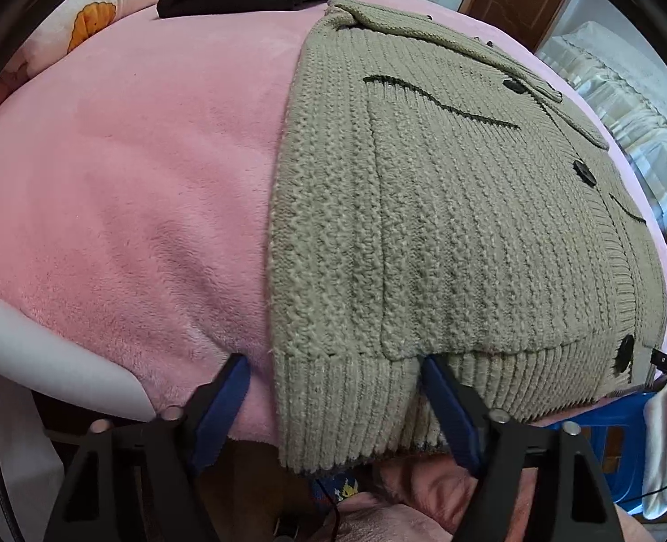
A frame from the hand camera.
farther from viewpoint the spot at pixel x=297, y=146 vs the spot at pixel x=285, y=421 ... The spot at pixel x=297, y=146
depth of the spot at pixel x=180, y=242 ... 3.8 inches
more distant: the spot at pixel x=521, y=321 or the spot at pixel x=516, y=136 ... The spot at pixel x=516, y=136
